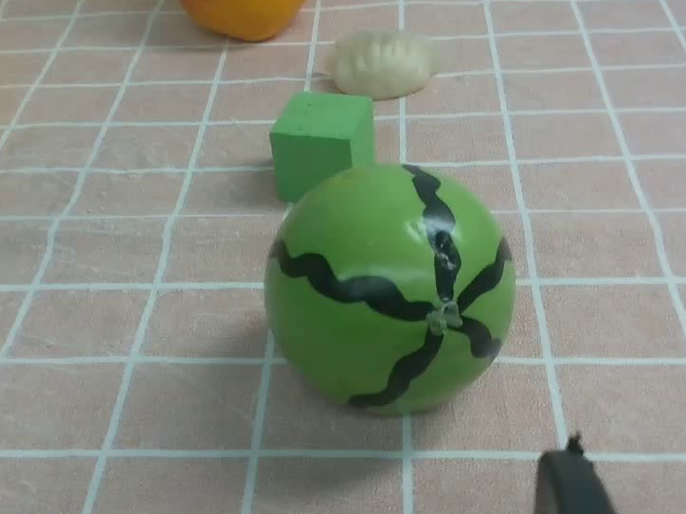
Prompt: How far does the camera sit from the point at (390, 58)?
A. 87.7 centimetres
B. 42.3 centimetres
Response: B

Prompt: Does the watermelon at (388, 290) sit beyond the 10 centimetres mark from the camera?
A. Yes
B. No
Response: A

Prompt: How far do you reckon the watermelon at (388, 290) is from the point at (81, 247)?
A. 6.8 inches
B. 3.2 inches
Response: A

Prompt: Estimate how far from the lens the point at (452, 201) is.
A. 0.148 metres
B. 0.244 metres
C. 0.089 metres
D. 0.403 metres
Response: B

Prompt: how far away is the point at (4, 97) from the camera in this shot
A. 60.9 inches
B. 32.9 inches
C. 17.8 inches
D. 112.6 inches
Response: C

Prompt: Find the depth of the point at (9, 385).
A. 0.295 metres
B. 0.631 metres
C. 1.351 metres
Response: A

